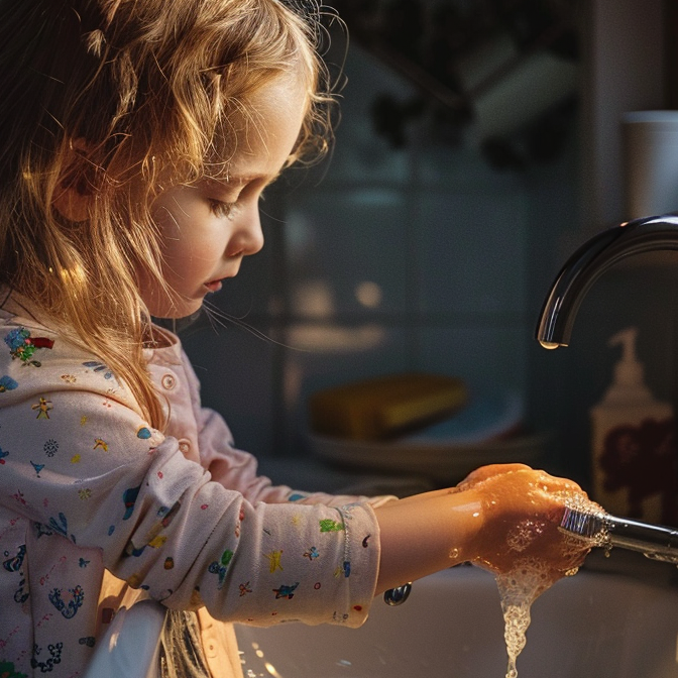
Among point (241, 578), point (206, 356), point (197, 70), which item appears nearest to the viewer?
point (241, 578)

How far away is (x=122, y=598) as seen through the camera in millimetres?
721

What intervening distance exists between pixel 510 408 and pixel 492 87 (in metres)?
0.46

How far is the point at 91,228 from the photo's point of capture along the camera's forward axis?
766mm

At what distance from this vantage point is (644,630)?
0.84 meters

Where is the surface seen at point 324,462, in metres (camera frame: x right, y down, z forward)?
(-0.02, 0.16, 1.44)

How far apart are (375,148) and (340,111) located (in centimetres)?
8

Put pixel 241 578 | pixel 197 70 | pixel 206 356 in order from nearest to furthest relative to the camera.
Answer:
pixel 241 578, pixel 197 70, pixel 206 356

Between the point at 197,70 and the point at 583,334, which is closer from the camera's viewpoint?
the point at 197,70

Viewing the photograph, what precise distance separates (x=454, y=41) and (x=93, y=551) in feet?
3.53

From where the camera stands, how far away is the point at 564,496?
2.29 feet

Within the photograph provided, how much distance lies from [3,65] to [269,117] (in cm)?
20

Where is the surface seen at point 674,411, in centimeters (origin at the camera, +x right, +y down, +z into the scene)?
(33, 7, 109)

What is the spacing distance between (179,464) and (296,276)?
993 mm

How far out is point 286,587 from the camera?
0.64 meters

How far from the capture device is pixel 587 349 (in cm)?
136

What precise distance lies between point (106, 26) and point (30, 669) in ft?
1.44

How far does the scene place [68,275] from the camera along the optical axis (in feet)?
2.42

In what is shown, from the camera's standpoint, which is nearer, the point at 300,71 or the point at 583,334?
the point at 300,71

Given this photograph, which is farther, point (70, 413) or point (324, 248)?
point (324, 248)

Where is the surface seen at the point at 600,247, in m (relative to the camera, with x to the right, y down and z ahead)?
(0.16, -0.06, 0.68)

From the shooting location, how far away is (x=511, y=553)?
0.69m

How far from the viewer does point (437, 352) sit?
1644 mm
